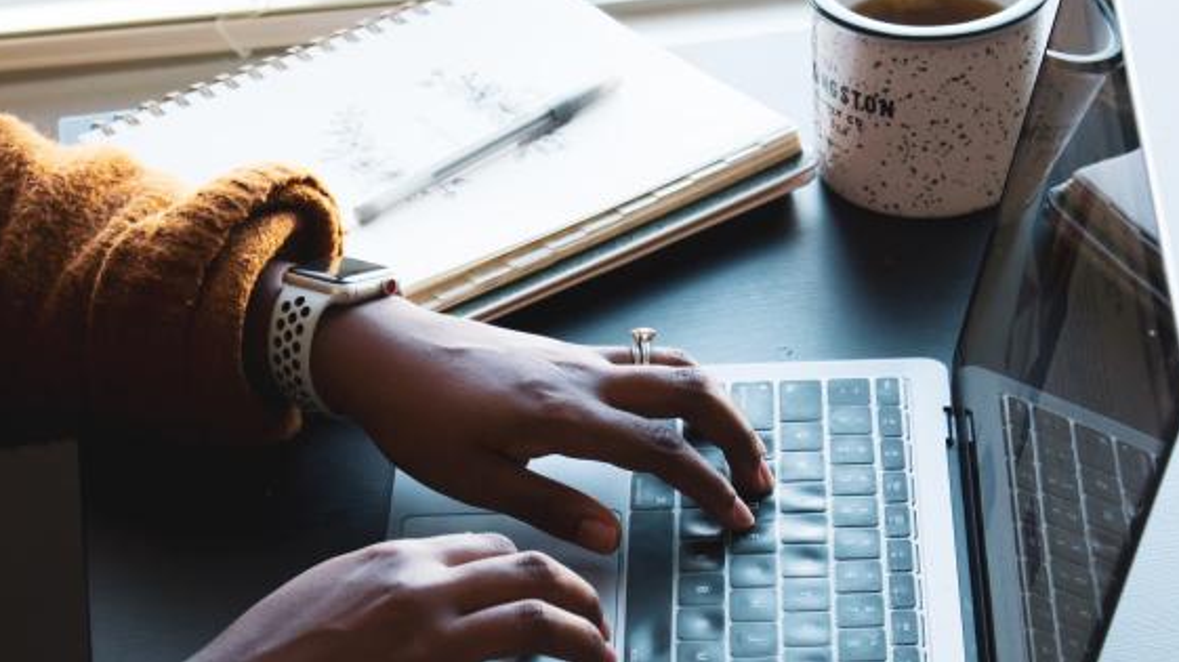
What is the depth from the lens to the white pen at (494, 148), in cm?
97.4
